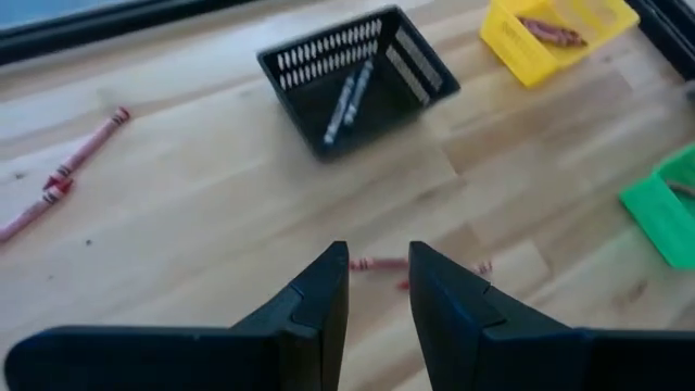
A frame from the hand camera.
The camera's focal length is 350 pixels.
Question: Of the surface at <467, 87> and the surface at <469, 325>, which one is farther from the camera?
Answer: Given the surface at <469, 325> and the surface at <467, 87>, the farther one from the lens is the surface at <467, 87>.

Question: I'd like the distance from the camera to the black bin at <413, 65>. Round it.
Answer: The black bin at <413, 65> appears at a camera distance of 14in.

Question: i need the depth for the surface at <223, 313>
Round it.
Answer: The distance between the lens and the surface at <223, 313> is 11in.

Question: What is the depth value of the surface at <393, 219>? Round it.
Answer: In this image, the depth of the surface at <393, 219> is roughly 13in.

